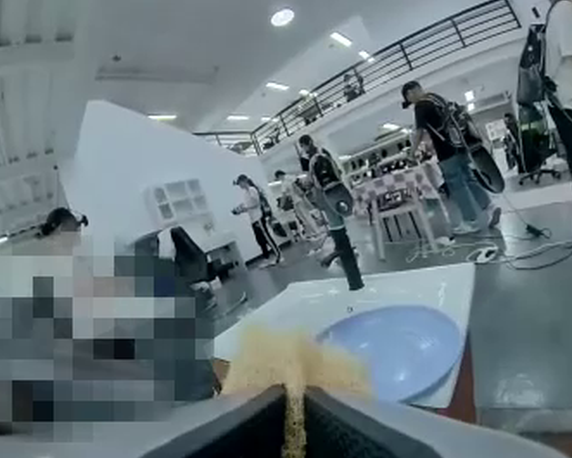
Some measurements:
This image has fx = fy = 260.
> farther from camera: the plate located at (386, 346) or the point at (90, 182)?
point at (90, 182)
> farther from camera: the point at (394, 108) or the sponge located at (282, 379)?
point at (394, 108)
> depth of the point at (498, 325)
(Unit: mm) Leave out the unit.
888
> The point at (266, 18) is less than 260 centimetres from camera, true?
No
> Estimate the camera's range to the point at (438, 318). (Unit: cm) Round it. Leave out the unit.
35
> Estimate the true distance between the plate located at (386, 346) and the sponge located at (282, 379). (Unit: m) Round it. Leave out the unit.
0.34
